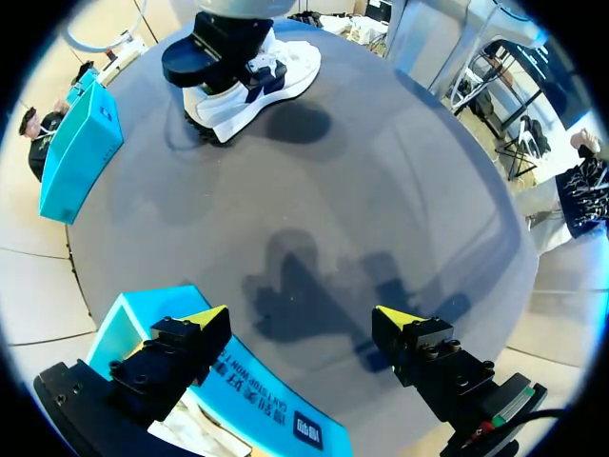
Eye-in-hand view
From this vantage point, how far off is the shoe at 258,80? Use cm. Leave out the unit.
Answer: 23.8
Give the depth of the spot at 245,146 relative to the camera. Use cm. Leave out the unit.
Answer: 29.7
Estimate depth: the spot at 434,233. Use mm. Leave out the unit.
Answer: 276
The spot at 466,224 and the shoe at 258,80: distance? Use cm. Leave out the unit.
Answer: 43.0
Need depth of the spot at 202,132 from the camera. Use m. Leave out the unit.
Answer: 0.275
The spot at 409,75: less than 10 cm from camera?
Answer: No.
